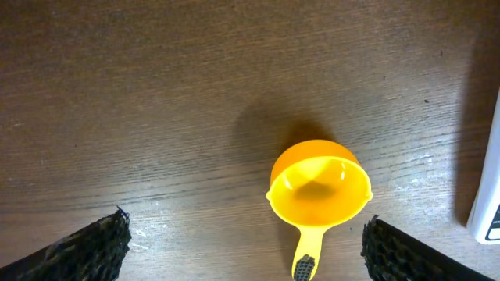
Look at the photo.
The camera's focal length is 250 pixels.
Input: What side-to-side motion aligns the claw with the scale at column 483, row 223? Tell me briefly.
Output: Close to 6.9 inches right.
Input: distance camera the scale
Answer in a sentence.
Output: It's roughly 7.4 inches from the lens.
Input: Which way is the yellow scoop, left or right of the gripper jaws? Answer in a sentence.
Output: For the yellow scoop, it's right.
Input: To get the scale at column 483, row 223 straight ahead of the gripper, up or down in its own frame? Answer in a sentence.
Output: Go down.
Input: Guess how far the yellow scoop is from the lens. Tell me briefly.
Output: Close to 7.6 inches.
